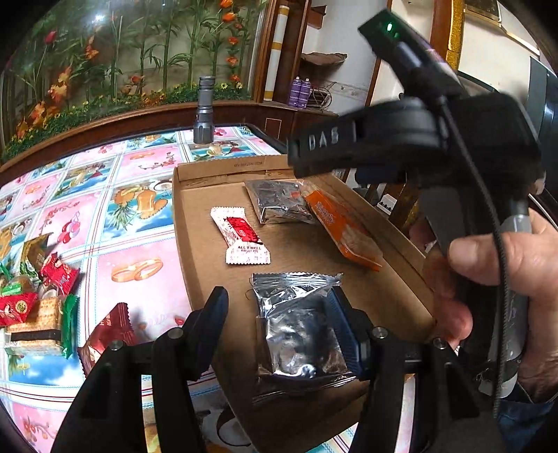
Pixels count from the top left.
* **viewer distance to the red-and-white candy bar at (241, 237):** 179 millimeters
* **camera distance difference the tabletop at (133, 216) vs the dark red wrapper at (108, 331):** 124 millimeters
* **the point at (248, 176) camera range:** 298 millimeters
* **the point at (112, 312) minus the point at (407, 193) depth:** -584 millimeters
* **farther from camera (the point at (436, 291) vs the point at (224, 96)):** the point at (224, 96)
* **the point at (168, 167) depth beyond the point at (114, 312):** 213 millimeters
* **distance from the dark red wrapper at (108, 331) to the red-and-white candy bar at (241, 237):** 128 millimeters
